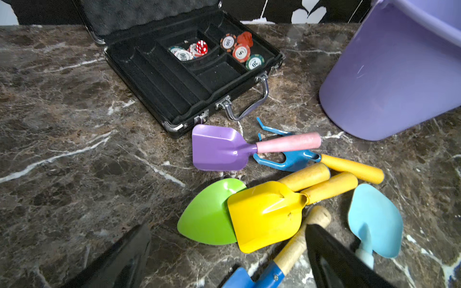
Is the black case seen at (183,90) to the gripper's left or to its right?
Answer: Left
How far up or down in the gripper frame must the TCP shift to be aligned with the black case seen at (183,90)?
Answer: 33 mm up
Estimate how much forward motion is left before the fingertips come level with the black case seen at (183,90).
Answer: 223 mm
